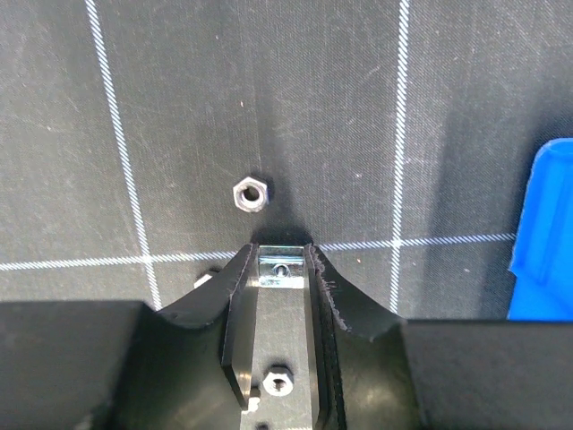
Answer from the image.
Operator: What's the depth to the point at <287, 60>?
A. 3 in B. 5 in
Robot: B. 5 in
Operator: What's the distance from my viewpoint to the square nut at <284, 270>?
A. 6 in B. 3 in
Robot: A. 6 in
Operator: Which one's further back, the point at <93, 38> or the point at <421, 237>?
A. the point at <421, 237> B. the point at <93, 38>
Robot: A. the point at <421, 237>
